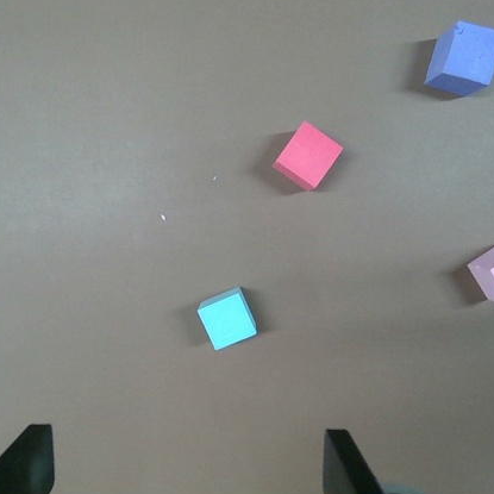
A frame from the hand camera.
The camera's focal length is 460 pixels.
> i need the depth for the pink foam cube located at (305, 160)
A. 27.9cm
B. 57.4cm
B
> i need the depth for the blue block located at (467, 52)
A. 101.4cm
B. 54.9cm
B
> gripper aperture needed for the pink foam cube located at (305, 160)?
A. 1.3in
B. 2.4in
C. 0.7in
B
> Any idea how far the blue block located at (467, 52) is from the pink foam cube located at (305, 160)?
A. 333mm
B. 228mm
B
